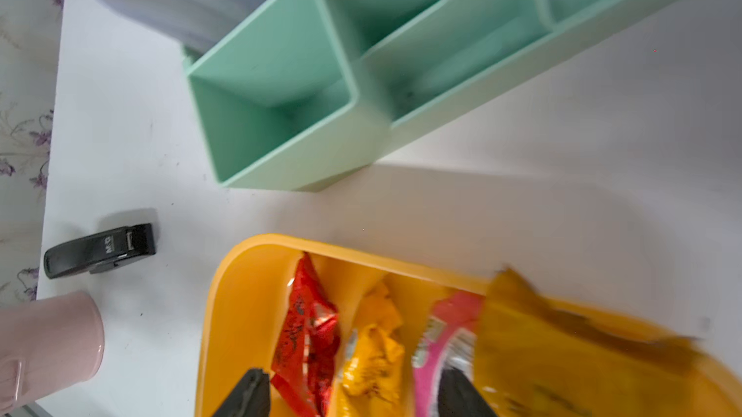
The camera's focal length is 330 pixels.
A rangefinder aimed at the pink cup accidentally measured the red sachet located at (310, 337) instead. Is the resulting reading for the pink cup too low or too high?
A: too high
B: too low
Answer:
B: too low
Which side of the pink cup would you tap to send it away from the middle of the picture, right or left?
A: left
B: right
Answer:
B: right
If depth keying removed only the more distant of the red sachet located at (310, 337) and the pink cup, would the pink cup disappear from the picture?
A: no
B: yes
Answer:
B: yes
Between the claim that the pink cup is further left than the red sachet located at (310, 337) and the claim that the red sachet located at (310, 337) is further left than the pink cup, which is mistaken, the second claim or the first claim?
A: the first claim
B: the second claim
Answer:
B: the second claim
